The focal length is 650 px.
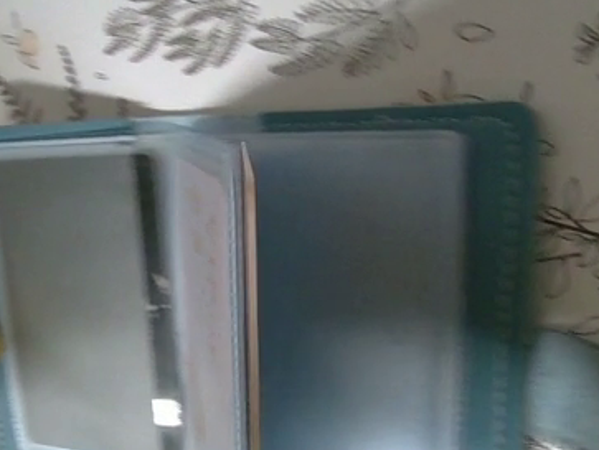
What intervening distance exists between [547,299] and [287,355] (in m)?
0.056

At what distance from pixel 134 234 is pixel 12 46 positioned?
3.16 inches

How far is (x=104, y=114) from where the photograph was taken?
177mm

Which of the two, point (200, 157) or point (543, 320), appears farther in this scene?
point (200, 157)

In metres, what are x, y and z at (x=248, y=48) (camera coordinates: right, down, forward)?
(-0.012, -0.039, 0.146)

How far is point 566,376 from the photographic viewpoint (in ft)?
0.390

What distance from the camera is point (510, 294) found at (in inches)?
4.77

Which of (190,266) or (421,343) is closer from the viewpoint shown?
(421,343)

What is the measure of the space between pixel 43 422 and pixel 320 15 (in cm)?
14.2

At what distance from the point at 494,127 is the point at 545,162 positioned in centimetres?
1.1

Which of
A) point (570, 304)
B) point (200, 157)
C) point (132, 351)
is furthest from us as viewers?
point (132, 351)

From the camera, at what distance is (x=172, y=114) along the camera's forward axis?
0.533 feet

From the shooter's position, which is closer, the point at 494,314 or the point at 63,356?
the point at 494,314

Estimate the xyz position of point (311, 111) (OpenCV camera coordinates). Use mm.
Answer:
(2, -24, 139)

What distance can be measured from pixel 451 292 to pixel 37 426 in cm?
13.5

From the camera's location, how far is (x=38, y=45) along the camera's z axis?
187mm

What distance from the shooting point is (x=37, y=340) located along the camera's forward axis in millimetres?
181

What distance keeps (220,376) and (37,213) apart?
2.66 inches

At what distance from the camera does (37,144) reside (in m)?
0.167

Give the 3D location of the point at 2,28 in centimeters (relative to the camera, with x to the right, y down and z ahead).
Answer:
(-9.2, -6.1, 19.5)

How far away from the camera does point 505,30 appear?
0.116 meters

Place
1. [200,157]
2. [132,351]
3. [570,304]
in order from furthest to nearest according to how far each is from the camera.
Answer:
[132,351], [200,157], [570,304]

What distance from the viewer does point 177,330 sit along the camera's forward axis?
0.162 meters
